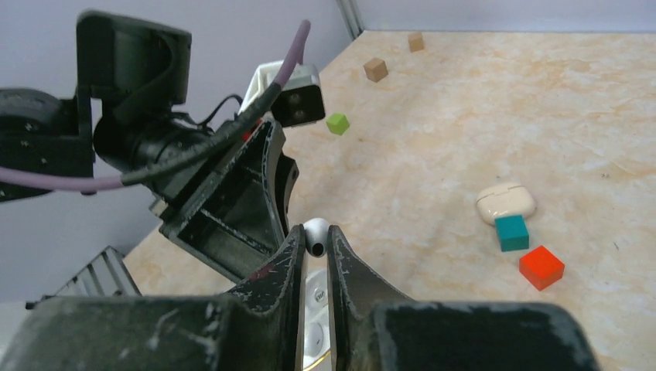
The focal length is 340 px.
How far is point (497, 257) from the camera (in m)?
0.335
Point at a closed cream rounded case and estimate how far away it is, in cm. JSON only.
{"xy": [506, 202], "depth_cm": 34.5}
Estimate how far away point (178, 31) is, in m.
0.232
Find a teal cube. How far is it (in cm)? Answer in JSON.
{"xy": [511, 233], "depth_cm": 32.0}
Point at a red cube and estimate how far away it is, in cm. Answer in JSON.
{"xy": [541, 267], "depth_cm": 29.0}
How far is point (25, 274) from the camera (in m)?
0.539
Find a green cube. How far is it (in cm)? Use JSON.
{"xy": [336, 123], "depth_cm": 55.3}
